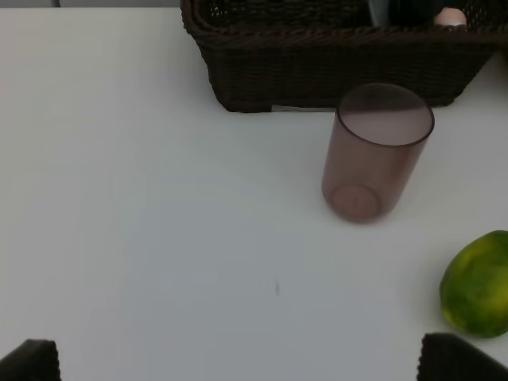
Straight-line range from the fingertips to the pink-mauve cup: 10.9 in.
In the gripper's forward direction, the gap from the tips to the dark brown basket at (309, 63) measures 14.8 in.
In the wrist camera image, pointing straight at the dark brown basket requires the gripper to move up.
The lateral offset of the green fruit from the gripper fingertips is 6.2 in right.
The left-right offset of the dark brown basket with respect to the end effector is 2.8 in right.
The approach-axis offset between the TCP and the green fruit is 7.8 in.
